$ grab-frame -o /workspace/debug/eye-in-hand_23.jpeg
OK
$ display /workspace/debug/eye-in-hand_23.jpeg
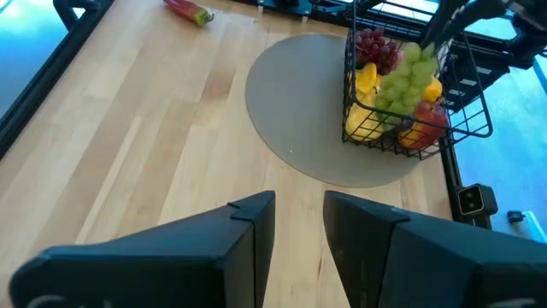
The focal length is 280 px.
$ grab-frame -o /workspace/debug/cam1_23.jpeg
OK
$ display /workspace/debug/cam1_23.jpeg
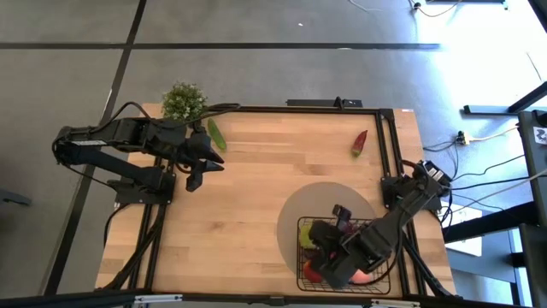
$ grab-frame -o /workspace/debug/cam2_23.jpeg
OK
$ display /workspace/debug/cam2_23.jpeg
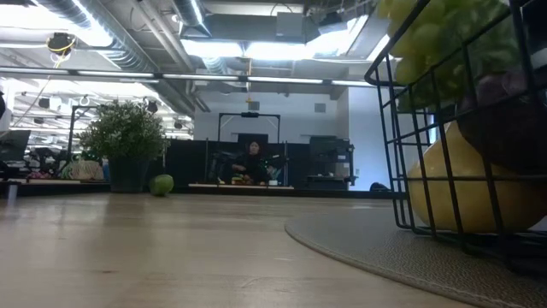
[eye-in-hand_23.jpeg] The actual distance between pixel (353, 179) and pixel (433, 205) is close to 15.1 centimetres.
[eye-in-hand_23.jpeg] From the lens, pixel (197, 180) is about 43.6 centimetres away.
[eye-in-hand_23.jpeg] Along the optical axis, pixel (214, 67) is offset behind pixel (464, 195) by 9.3 centimetres.
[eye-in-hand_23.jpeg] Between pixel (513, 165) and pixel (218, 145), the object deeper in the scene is pixel (513, 165).
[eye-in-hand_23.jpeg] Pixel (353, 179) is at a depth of 48.1 centimetres.
